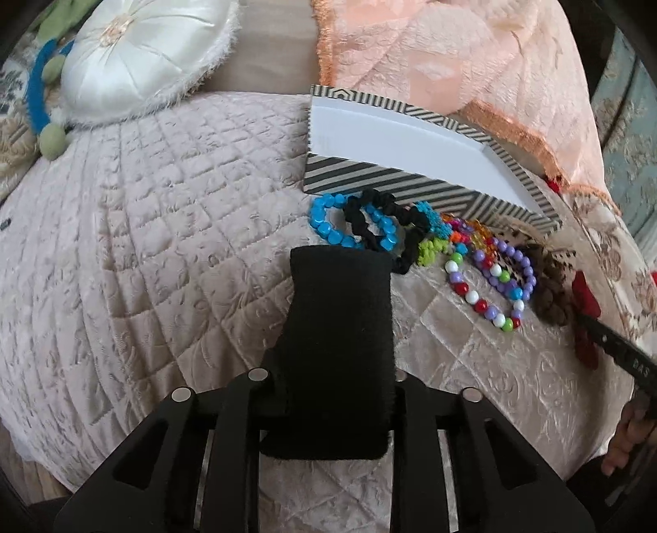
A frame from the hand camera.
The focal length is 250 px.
* **pixel (233,414) vs pixel (513,370) farther:** pixel (513,370)
* **depth of pixel (156,352):** 0.102 m
* **pixel (274,204) z distance from camera:** 0.184 m
* **closer: pixel (136,258) or pixel (159,362):** pixel (159,362)
* **depth at pixel (272,248):** 0.157 m
